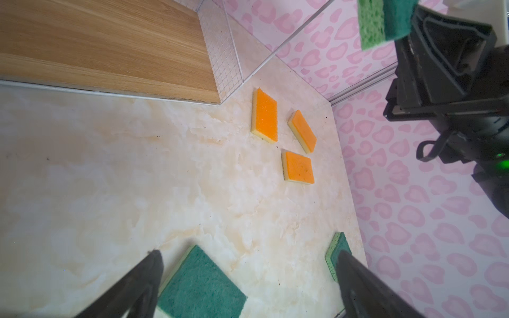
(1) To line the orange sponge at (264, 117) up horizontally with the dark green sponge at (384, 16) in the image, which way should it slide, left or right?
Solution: right
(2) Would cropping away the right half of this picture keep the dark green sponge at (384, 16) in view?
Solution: no
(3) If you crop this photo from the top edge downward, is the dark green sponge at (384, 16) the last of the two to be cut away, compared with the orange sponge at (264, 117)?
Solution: no
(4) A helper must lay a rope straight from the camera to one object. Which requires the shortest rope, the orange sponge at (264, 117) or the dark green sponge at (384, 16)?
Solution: the dark green sponge
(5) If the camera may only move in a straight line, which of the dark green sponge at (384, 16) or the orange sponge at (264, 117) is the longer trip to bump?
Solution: the orange sponge
